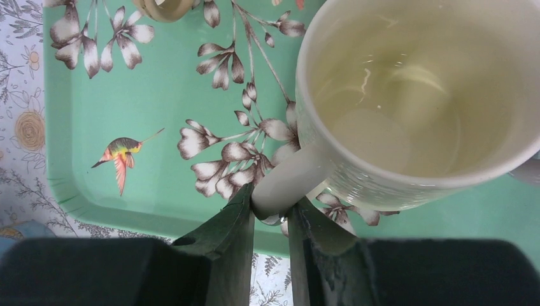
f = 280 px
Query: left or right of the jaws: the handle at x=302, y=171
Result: To grasp the handle at x=302, y=171, the jaws have to slide right.
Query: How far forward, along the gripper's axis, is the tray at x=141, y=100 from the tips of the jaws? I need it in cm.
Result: In the pointing direction, the distance still to close between the jaws and the tray at x=141, y=100 is 10.4 centimetres.
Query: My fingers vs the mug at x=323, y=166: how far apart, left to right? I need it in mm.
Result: Relative to the jaws, the side-to-side position of the mug at x=323, y=166 is 21 millimetres right.
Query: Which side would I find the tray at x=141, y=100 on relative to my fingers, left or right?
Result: In the photo, the tray at x=141, y=100 is found to the left of the gripper.
